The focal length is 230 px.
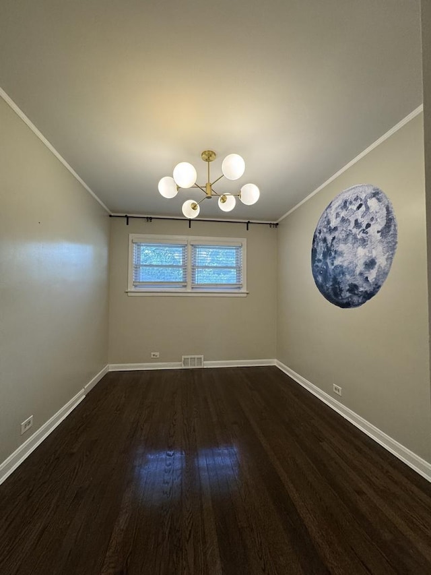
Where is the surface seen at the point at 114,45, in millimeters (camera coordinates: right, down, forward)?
(-559, -1334, 1262)

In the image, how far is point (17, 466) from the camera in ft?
5.64

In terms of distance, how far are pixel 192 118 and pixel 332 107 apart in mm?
1033

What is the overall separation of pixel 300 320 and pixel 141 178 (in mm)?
2869

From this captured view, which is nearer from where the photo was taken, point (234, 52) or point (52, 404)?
point (234, 52)

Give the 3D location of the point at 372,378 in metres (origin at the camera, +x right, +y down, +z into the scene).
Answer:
(1.46, 0.84, 2.12)

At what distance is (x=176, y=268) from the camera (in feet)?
13.4

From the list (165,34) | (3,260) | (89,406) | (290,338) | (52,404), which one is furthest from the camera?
(290,338)

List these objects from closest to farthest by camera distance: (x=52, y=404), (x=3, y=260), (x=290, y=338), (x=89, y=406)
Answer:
(x=3, y=260) < (x=52, y=404) < (x=89, y=406) < (x=290, y=338)

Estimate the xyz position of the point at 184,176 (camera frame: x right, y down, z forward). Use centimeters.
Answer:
(-24, -87, 180)

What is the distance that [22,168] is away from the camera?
1785 mm

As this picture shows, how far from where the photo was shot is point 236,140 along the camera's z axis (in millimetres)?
2021

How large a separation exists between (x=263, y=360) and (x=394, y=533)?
2.94 meters

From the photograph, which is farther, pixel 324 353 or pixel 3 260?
pixel 324 353

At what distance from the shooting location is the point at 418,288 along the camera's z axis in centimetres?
173

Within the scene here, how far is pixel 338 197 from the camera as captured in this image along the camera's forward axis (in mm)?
2551

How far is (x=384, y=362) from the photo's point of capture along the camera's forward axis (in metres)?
2.01

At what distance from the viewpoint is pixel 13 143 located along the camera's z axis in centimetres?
169

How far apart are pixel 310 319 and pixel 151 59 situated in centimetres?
302

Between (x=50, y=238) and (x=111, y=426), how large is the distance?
75.4 inches

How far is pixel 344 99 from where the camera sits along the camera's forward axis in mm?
1588

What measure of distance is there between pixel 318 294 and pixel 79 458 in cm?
293
